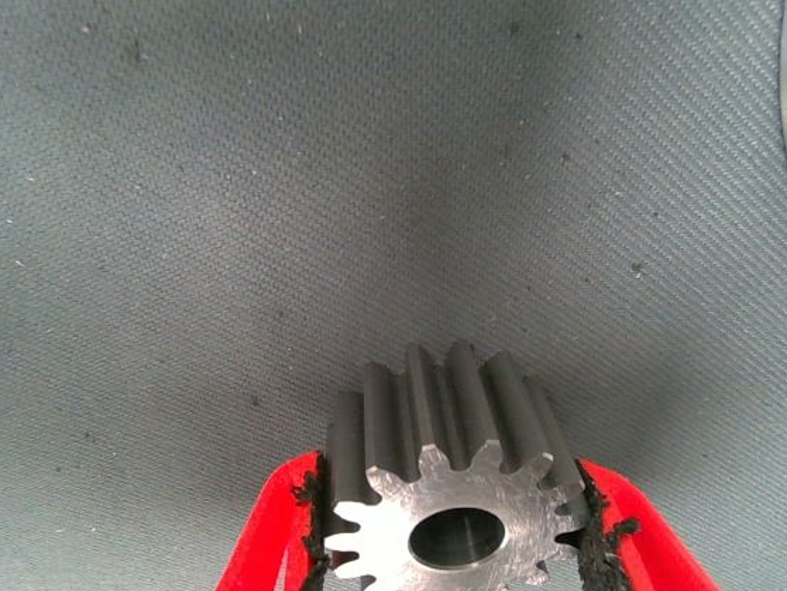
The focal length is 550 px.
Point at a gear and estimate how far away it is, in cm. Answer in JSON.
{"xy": [457, 483], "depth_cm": 7.7}
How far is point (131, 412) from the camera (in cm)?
9.6
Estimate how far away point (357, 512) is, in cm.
7.8
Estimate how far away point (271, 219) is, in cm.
7.9
